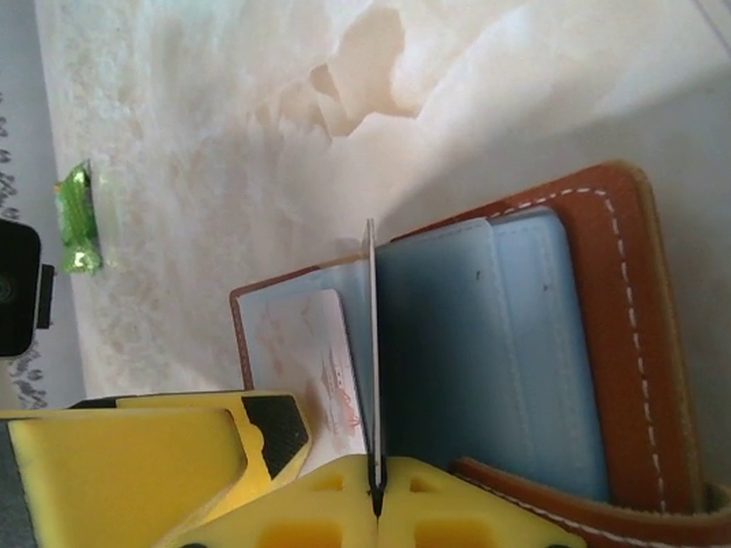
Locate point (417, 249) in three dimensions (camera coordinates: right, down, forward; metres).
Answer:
(0.009, -0.004, 0.097)

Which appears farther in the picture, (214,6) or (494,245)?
(214,6)

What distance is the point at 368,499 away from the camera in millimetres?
74

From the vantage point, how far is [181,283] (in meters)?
0.267

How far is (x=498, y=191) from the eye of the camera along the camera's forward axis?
0.338ft

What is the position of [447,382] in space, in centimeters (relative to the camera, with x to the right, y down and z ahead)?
(1.4, 1.9, 9.1)

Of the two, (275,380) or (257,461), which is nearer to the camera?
(257,461)

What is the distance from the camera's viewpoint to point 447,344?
0.090 metres

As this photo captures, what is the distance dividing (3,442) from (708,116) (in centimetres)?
12.7

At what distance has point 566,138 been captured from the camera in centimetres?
9.0

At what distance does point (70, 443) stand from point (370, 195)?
0.085 metres

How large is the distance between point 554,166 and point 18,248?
0.162 metres

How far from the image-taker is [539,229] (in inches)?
2.80

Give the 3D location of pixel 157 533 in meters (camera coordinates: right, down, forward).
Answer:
(-0.039, 0.049, 0.099)

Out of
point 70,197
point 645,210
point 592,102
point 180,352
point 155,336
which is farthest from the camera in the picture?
point 70,197

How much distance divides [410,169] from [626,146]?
51mm

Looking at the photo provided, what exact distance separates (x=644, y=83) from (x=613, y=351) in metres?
0.042

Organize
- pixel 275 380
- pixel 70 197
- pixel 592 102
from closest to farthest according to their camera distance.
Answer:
pixel 592 102 → pixel 275 380 → pixel 70 197

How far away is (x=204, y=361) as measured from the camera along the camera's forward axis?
0.254m

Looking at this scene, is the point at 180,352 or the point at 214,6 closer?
the point at 214,6

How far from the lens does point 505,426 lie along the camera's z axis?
0.263 ft

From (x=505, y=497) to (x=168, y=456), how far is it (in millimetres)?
66

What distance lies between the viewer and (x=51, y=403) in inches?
23.83
